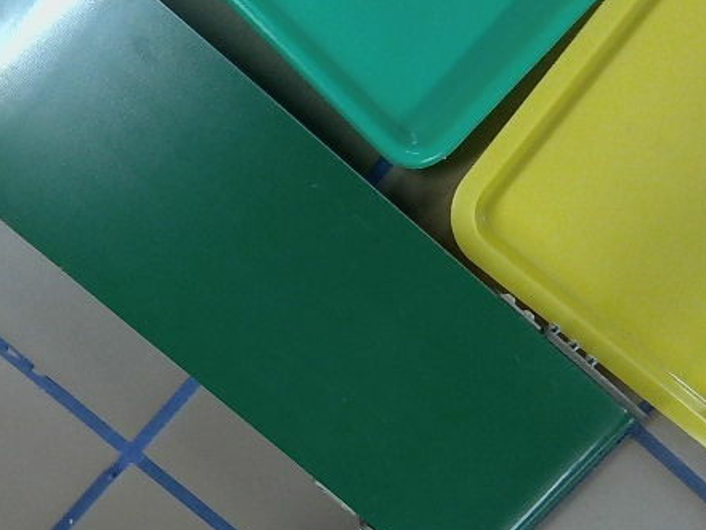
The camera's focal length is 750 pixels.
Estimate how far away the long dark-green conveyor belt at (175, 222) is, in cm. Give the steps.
Physical size ~ 14.7 cm
Endpoints: (107, 305), (275, 103)
Size in pixels = sqrt((275 - 107)**2 + (305 - 103)**2) = 263 px
Depth = focal length * physical size / size in pixels = 750 * 14.7 / 263 = 41.9 cm
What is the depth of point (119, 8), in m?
0.398
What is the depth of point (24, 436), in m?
0.517
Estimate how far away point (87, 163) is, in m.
0.413
